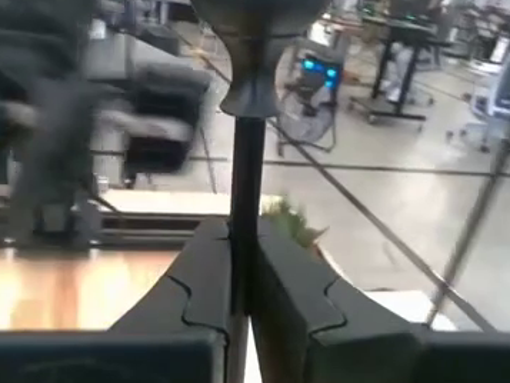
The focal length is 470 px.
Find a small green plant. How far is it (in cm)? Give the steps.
Pixel: (286, 217)
Endpoints: (271, 204), (316, 241)
Size in the image = sqrt((316 - 271)^2 + (241 - 204)^2) = 58 px
Real size ≈ 7.2 cm
Distance from the camera = focal length * real size / size in the image = 470 * 7.2 / 58 = 58.3 cm
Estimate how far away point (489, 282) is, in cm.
224.2
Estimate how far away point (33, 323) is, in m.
0.497
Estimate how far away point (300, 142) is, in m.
3.571
